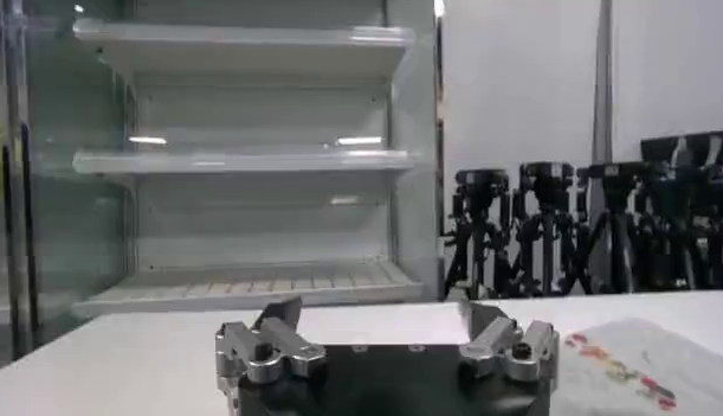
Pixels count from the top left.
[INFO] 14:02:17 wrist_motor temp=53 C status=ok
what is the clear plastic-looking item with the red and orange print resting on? the white table
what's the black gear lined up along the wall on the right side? camera tripods
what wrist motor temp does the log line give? 53 C
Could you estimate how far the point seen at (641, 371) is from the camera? 36.8 cm
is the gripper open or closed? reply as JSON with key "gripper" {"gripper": "open"}
